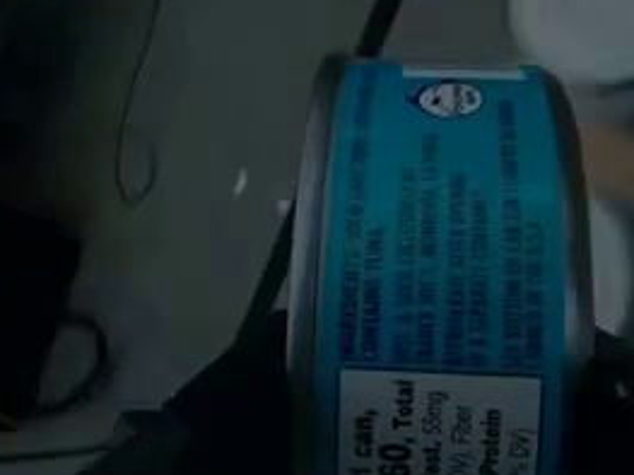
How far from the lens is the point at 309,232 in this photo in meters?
0.089

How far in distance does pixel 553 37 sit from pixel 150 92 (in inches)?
83.02

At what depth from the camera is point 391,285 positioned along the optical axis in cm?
8.4

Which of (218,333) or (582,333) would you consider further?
(218,333)

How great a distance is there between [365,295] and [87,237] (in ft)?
7.675

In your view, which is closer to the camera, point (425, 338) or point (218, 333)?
point (425, 338)

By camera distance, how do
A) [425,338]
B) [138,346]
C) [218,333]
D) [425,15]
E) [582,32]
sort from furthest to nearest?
[138,346] > [218,333] > [425,15] > [582,32] > [425,338]

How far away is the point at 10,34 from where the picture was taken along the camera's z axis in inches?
111.32

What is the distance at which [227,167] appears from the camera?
76.47 inches

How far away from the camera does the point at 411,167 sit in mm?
90

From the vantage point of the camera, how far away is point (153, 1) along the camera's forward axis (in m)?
2.371

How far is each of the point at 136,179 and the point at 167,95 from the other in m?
0.251

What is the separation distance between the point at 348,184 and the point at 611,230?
19.9cm

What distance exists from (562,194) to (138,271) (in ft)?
6.854

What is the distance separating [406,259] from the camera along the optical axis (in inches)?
3.35

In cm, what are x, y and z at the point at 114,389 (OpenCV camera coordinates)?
(-52.4, 39.5, 208.1)

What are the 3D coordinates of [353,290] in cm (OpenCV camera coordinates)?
(0.4, 0.6, 8.5)

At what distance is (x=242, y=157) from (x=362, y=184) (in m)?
1.840

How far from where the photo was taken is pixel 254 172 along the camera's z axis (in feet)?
6.136

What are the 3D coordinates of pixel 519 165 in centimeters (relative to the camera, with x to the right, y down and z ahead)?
(2.4, -0.8, 8.9)

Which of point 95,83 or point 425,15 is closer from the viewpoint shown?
point 425,15

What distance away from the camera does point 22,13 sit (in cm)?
283.0

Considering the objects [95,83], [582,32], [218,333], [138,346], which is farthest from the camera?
[95,83]
